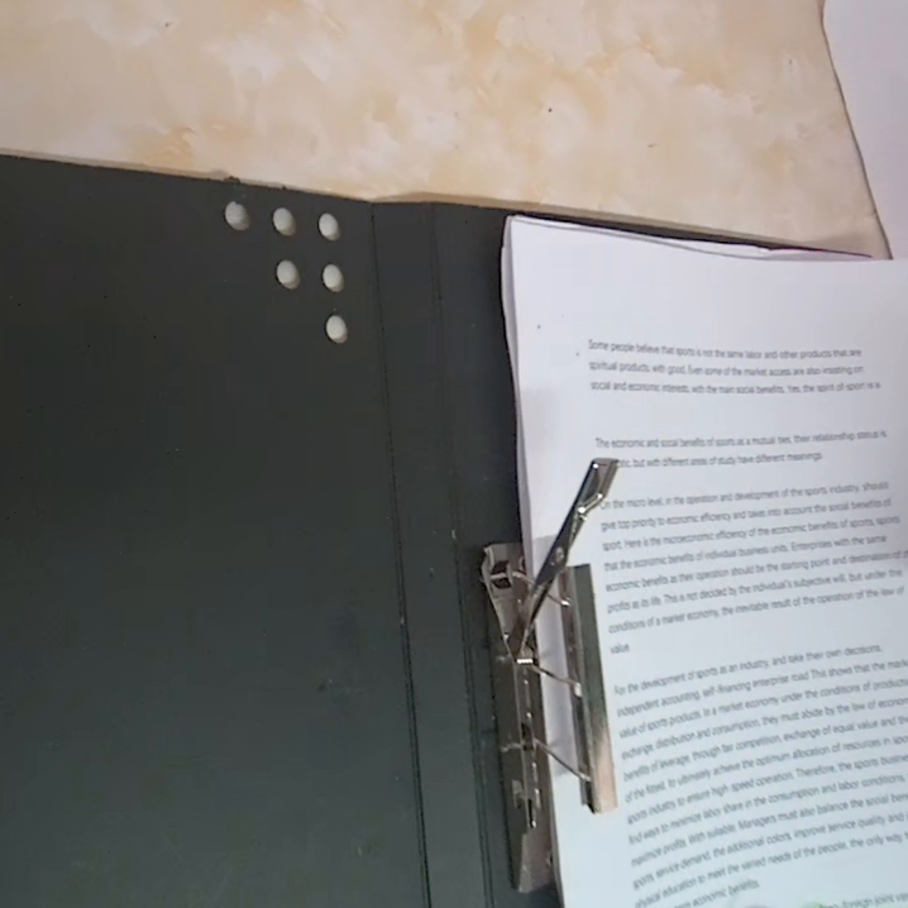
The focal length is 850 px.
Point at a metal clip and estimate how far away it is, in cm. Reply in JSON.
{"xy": [519, 589], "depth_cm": 26.5}
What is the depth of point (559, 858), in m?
0.27
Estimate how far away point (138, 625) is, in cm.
22.1
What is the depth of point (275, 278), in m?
0.25
